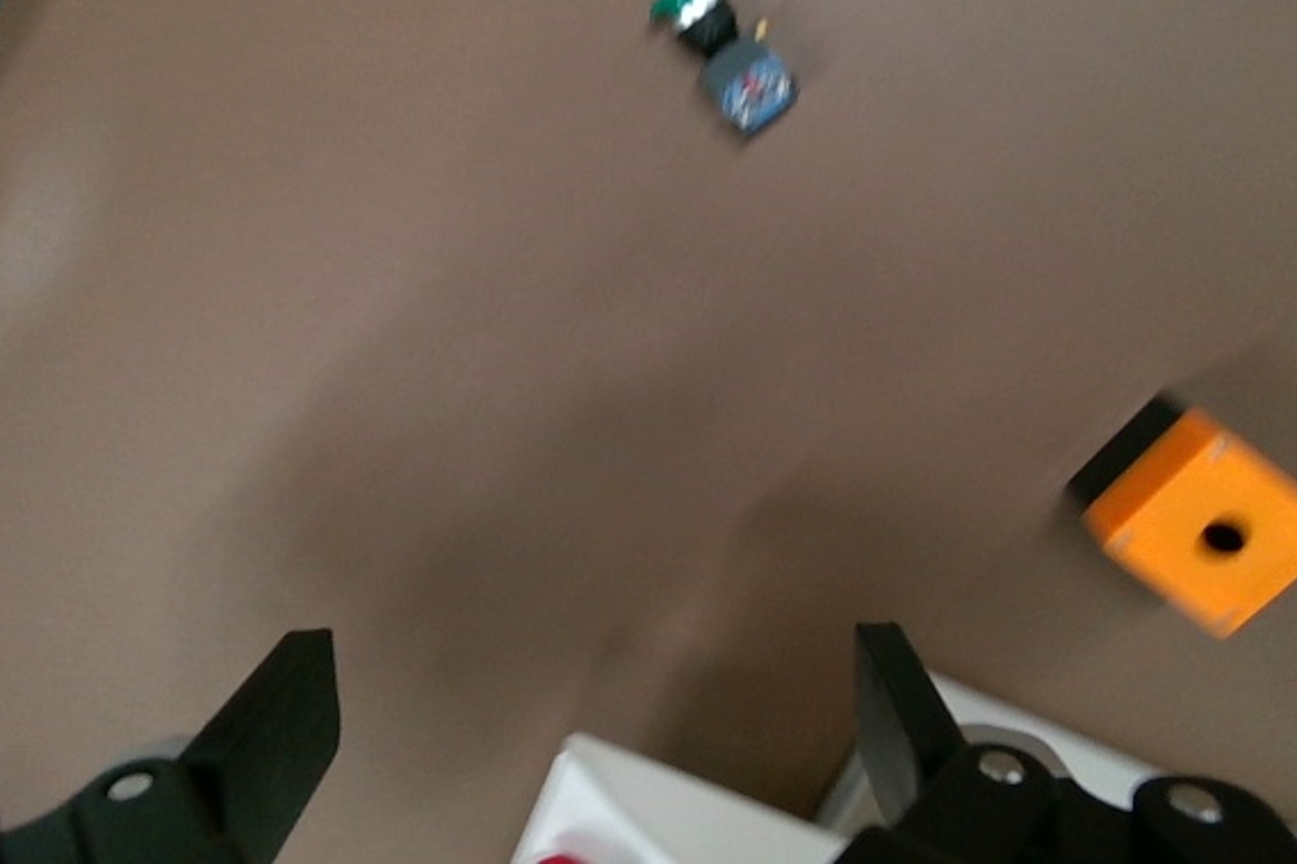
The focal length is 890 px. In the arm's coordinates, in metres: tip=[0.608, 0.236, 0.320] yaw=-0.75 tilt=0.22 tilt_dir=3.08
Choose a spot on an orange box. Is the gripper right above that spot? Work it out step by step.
Orange box: pixel (1209, 523)
Going straight down, the gripper lands at: (730, 279)
Error right in the image ≈ 0.233 m
Error up in the image ≈ -0.104 m
Image right, in the arm's axes = (cos(yaw), sin(yaw)) = (cos(-0.75), sin(-0.75)) = (0.732, -0.682)
Image up, in the arm's axes = (-sin(yaw), cos(yaw)) = (0.682, 0.732)
Move = error right × image right + error up × image up = 0.233 × (0.732, -0.682) + (-0.104) × (0.682, 0.732) = (0.100, -0.235) m
Target = tip + move = (0.608, 0.236) + (0.100, -0.235) = (0.708, 0.001) m
Length of the move = √(0.100² + (-0.235)²) = 0.255 m
Lined up (within 0.02 m)? 0.255 ≥ 0.02, so no
